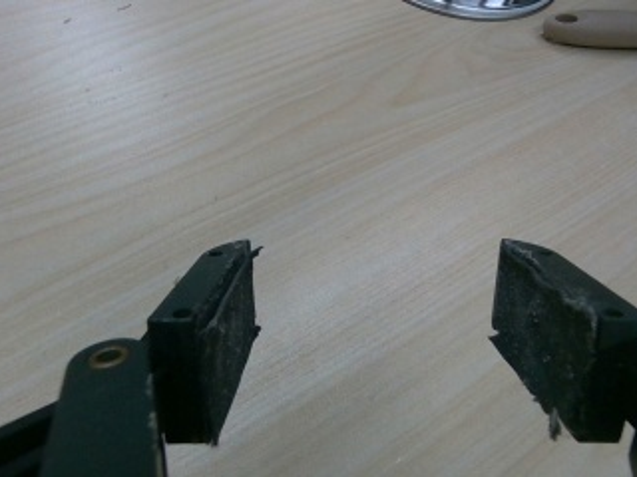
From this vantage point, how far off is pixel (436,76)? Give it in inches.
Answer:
11.3
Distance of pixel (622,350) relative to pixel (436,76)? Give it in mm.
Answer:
257
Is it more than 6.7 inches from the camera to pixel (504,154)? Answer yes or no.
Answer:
Yes
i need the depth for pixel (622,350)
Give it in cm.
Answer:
6.6
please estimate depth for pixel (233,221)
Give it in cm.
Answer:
21.0
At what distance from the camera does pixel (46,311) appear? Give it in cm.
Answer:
18.0
